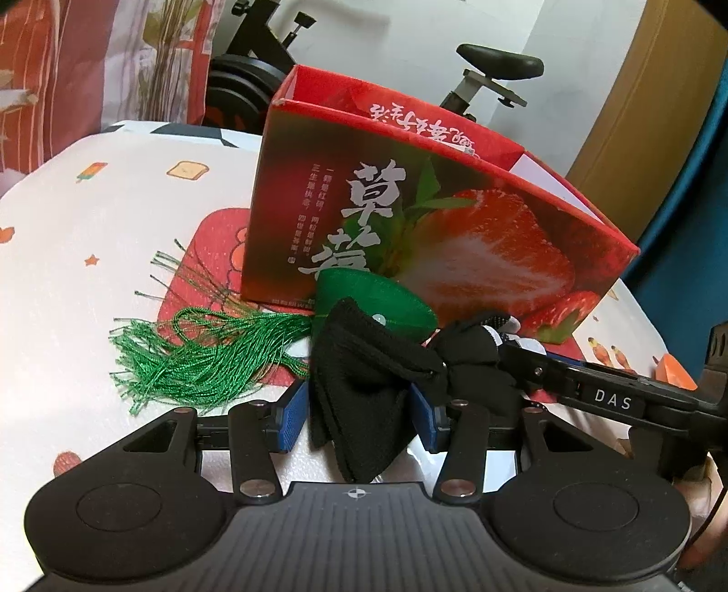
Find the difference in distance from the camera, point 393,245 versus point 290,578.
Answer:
15.9 cm.
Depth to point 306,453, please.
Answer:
15.8 cm.
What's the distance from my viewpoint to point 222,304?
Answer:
20.9 cm.
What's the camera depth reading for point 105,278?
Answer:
18.6 cm.
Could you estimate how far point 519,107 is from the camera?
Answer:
90.7 cm.
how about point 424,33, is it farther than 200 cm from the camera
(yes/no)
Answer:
No.
